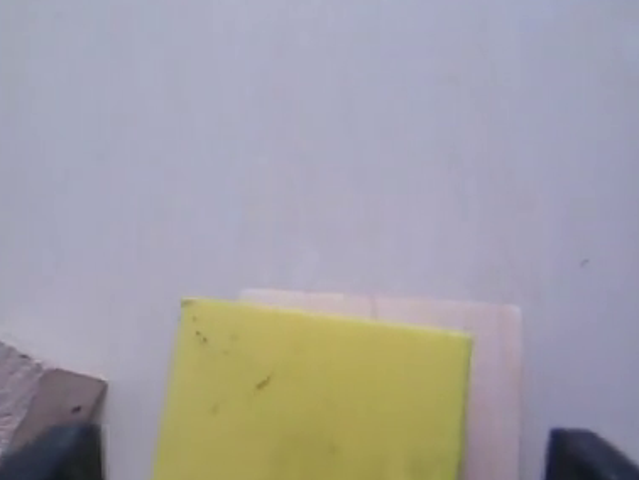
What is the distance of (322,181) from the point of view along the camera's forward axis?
32.0cm

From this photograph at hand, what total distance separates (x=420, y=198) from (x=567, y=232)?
0.180 ft

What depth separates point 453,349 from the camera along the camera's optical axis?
160 millimetres

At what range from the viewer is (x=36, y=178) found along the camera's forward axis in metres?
0.33

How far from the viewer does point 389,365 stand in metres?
0.16

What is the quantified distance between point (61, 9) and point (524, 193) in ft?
0.67

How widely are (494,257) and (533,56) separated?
0.08 metres

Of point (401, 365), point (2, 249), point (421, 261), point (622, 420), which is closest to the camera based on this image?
point (401, 365)

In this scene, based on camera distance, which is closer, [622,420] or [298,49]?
[622,420]

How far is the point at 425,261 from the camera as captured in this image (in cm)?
30.7

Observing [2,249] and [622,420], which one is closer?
[622,420]

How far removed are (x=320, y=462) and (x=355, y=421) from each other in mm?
10

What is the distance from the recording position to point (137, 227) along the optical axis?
324 mm

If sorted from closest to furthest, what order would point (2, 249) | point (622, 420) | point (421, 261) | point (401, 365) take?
point (401, 365) → point (622, 420) → point (421, 261) → point (2, 249)

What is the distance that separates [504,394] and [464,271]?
0.10m

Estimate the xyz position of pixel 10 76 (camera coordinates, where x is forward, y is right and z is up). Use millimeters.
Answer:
(347, -127, 67)

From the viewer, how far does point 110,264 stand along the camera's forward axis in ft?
1.05

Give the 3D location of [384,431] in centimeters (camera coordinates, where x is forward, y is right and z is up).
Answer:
(15.7, 1.2, -3.6)

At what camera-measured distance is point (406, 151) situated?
12.57 inches

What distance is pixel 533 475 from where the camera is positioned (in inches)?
11.17

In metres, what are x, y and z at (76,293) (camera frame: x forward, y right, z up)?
(0.320, -0.093, -0.020)

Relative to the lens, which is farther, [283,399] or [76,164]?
[76,164]

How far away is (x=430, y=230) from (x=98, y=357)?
13.3cm
